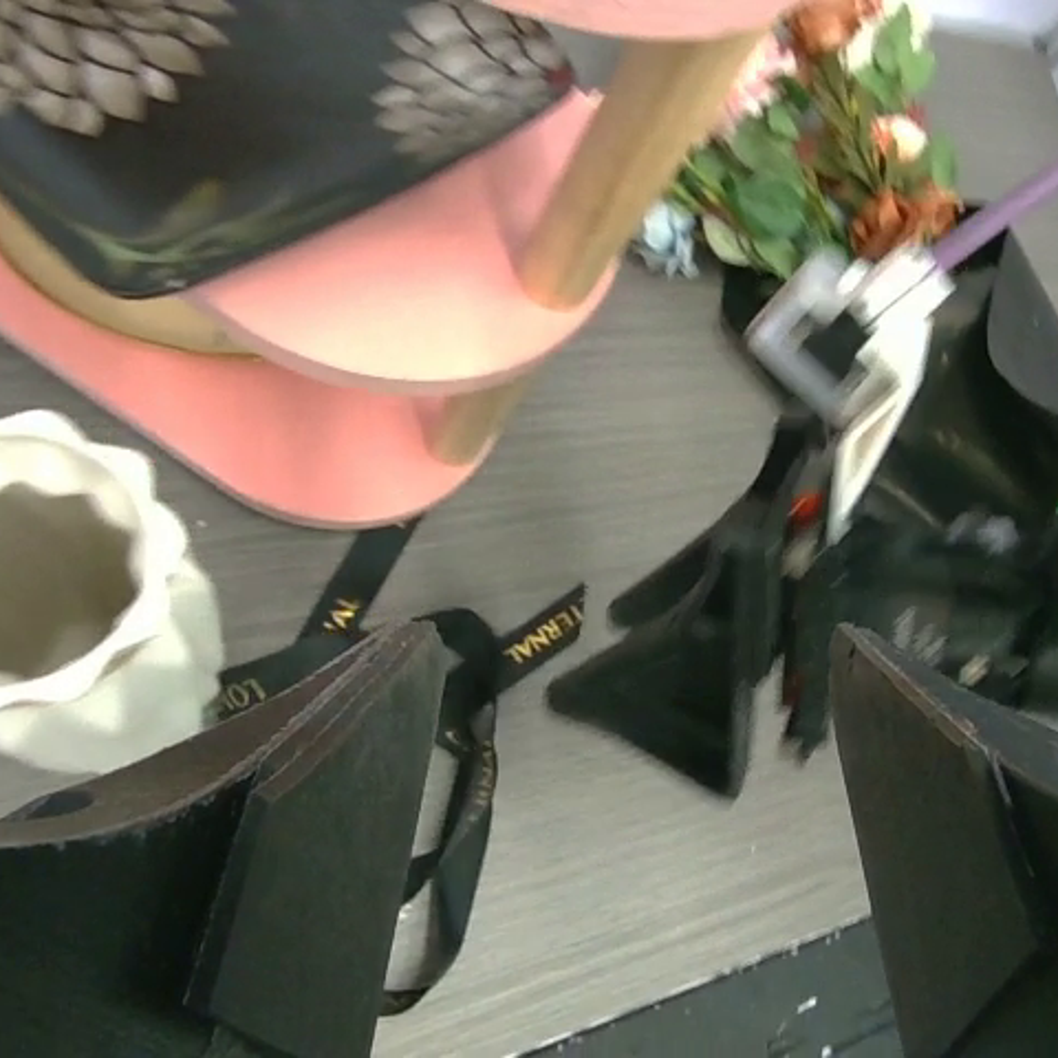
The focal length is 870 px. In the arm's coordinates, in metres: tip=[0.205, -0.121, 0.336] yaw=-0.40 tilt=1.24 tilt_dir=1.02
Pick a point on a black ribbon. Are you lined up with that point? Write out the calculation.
Black ribbon: at (497, 660)
Where the gripper would land if lowered vertically: (382, 762)
Error right in the picture ≈ 0.054 m
Error up in the picture ≈ 0.054 m
Picture right, in the arm's axes = (cos(yaw), sin(yaw)) = (cos(-0.40), sin(-0.40)) = (0.921, -0.389)
Picture up, in the arm's axes = (-sin(yaw), cos(yaw)) = (0.389, 0.921)
Move = error right · picture right + error up · picture up = 0.054 · (0.921, -0.389) + 0.054 · (0.389, 0.921) = (0.071, 0.029) m
Target = tip + move = (0.205, -0.121) + (0.071, 0.029) = (0.276, -0.092) m
Distance to move = √(0.071² + 0.029²) = 0.077 m
Lined up (within 0.02 m)? 0.077 ≥ 0.02, so no
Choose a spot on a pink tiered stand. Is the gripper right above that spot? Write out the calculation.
Pink tiered stand: at (397, 329)
Where the gripper would land if lowered vertically: (382, 762)
Error right in the picture ≈ -0.032 m
Error up in the picture ≈ 0.128 m
Picture right, in the arm's axes = (cos(yaw), sin(yaw)) = (cos(-0.40), sin(-0.40)) = (0.921, -0.389)
Picture up, in the arm's axes = (-sin(yaw), cos(yaw)) = (0.389, 0.921)
Move = error right · picture right + error up · picture up = -0.032 · (0.921, -0.389) + 0.128 · (0.389, 0.921) = (0.020, 0.130) m
Target = tip + move = (0.205, -0.121) + (0.020, 0.130) = (0.225, 0.009) m
Distance to move = √(0.020² + 0.130²) = 0.132 m
Lined up (within 0.02 m)? 0.132 ≥ 0.02, so no
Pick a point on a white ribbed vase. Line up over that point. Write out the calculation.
White ribbed vase: at (65, 530)
Where the gripper would land if lowered vertically: (382, 762)
Error right in the picture ≈ -0.109 m
Error up in the picture ≈ 0.041 m
Picture right, in the arm's axes = (cos(yaw), sin(yaw)) = (cos(-0.40), sin(-0.40)) = (0.921, -0.389)
Picture up, in the arm's axes = (-sin(yaw), cos(yaw)) = (0.389, 0.921)
Move = error right · picture right + error up · picture up = -0.109 · (0.921, -0.389) + 0.041 · (0.389, 0.921) = (-0.084, 0.080) m
Target = tip + move = (0.205, -0.121) + (-0.084, 0.080) = (0.121, -0.041) m
Distance to move = √((-0.084)² + 0.080²) = 0.116 m
Lined up already (within 0.02 m)? 0.116 ≥ 0.02, so no
